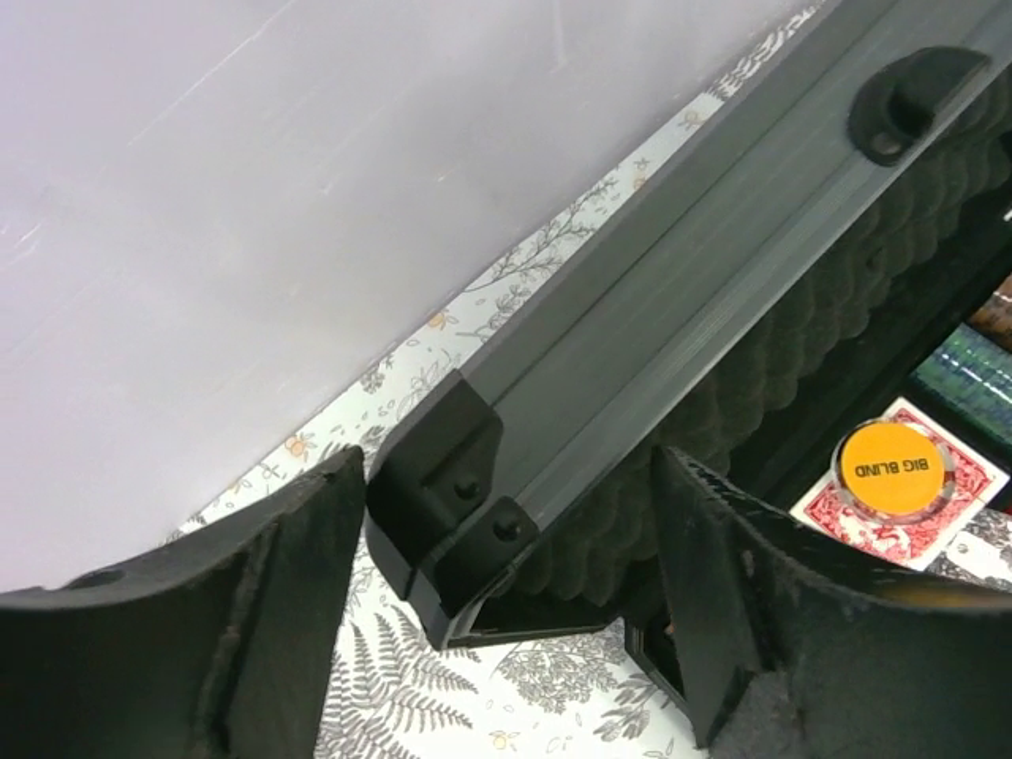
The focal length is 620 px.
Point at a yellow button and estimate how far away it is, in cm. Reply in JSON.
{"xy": [891, 462], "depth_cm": 31.9}
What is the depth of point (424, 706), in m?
0.382
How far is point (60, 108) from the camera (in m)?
0.214
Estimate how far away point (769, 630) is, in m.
0.076
